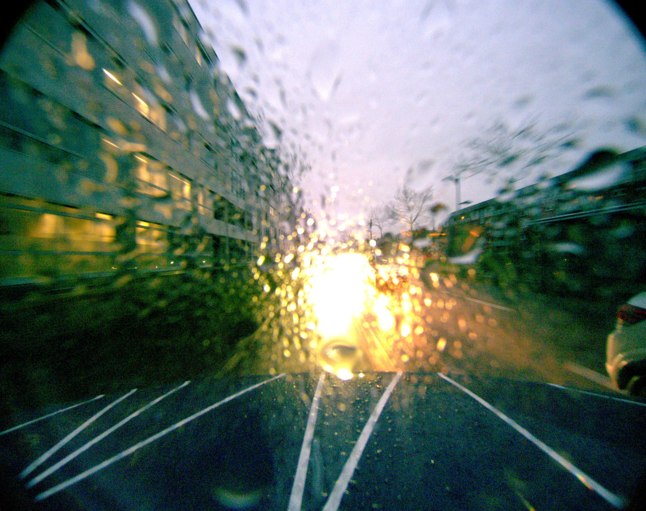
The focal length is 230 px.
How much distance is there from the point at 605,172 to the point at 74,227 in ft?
204

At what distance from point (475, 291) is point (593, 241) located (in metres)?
3.69

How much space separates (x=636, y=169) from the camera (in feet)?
105

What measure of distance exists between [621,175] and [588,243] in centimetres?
4371

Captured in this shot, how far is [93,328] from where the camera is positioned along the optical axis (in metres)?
4.44

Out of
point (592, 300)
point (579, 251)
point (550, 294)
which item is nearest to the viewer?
point (592, 300)

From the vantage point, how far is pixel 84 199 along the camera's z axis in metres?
8.87

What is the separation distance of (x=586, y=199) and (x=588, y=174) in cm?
432

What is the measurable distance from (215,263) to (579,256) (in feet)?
84.0

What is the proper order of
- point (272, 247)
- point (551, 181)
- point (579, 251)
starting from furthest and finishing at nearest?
point (551, 181)
point (272, 247)
point (579, 251)

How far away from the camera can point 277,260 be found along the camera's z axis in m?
43.0

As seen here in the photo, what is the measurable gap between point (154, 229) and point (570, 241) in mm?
18674

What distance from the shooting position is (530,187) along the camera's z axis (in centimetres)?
5197

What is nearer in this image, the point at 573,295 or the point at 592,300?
the point at 592,300

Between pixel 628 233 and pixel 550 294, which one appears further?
pixel 628 233

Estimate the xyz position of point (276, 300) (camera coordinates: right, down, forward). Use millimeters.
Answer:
(-1679, 1493, 8039)

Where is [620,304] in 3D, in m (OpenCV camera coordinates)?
(2.67, 0.42, 2.04)

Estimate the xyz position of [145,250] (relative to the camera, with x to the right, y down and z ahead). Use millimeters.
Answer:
(-9502, -410, 12053)

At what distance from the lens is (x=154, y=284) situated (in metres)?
10.5

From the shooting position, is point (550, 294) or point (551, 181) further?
point (551, 181)

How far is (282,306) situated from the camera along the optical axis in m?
7.40

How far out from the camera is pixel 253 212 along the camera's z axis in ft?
94.6

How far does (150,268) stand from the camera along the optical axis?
1232cm
